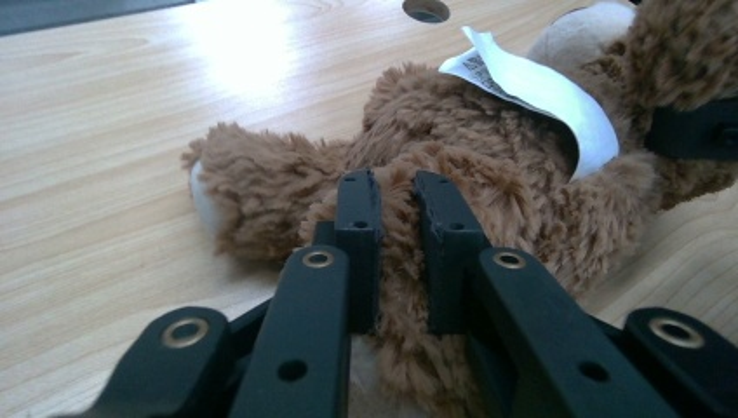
[request] Looking at this photo, what's the depth of the tag located at (x=540, y=91)?
Options: 14 cm | 7 cm
[reply] 14 cm
[request] Is pixel (x=58, y=385) located more distant from the camera compared to pixel (x=404, y=37)?
Options: Yes | No
[reply] No
[request] distance camera pixel (x=693, y=154)
Options: 10 cm | 17 cm | 29 cm | 6 cm
[reply] 17 cm
[request] depth from camera for pixel (x=248, y=258)
Options: 22 cm | 12 cm
[reply] 22 cm
[request] Tell me the distance between the camera and pixel (x=723, y=216).
Options: 60 cm | 28 cm | 13 cm
[reply] 28 cm
[request] Depth estimate for pixel (x=422, y=272), please.
Options: 29 cm | 50 cm | 10 cm | 17 cm
[reply] 10 cm
